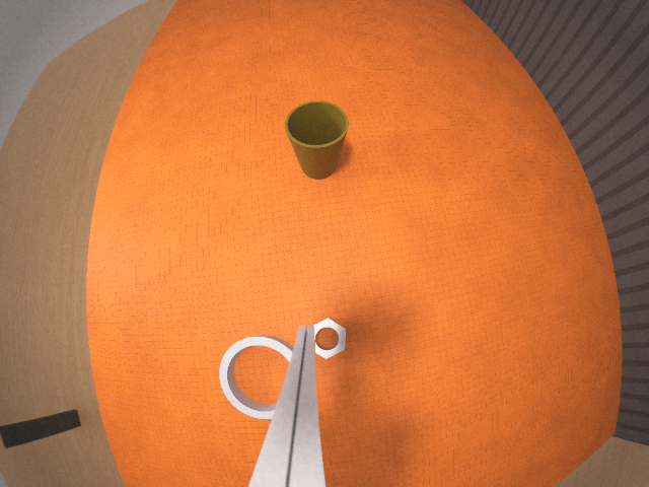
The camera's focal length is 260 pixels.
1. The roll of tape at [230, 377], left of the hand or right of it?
left
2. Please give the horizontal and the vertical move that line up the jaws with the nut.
right: 2.3 cm / down: 11.2 cm
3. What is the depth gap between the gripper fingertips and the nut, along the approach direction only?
12.0 cm
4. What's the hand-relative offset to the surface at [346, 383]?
right: 3.1 cm / down: 16.6 cm / forward: 10.7 cm
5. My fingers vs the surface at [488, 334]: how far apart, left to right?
right: 21.4 cm
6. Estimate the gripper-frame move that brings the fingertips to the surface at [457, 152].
right: 20.3 cm / up: 8.0 cm / forward: 28.5 cm
